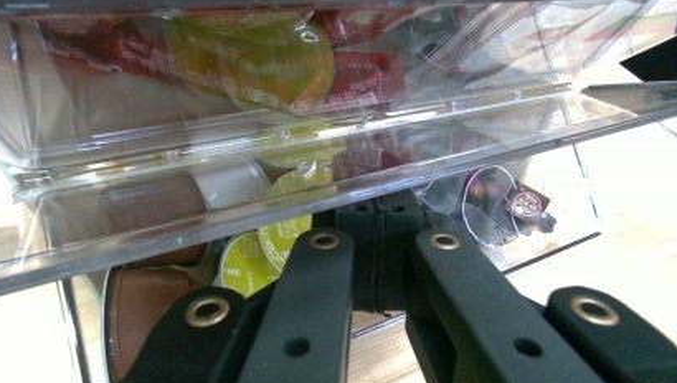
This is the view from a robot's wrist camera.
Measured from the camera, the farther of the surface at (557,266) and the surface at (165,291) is the surface at (557,266).
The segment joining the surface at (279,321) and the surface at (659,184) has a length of 17.7 inches.
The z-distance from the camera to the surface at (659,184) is 14.0 inches.
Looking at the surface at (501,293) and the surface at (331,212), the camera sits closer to the surface at (501,293).
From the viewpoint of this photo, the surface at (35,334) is 7.7 inches away.
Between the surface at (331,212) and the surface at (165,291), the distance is 3.5 inches.
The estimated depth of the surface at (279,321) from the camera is 2.2 inches.
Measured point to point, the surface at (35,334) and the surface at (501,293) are 9.6 inches apart.
